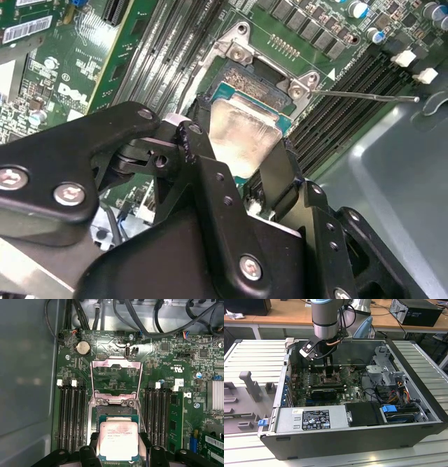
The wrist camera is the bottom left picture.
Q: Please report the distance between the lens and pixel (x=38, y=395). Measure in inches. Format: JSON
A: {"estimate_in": 6.6}
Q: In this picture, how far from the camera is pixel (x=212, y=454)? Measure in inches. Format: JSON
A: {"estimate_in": 6.3}
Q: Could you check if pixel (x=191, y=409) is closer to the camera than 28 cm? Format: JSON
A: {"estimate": true}
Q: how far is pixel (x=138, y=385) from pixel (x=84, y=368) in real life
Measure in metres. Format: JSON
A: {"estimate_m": 0.084}
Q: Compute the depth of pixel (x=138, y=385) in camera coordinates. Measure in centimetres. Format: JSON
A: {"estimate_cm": 20.3}
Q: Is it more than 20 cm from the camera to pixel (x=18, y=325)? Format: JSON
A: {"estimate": false}
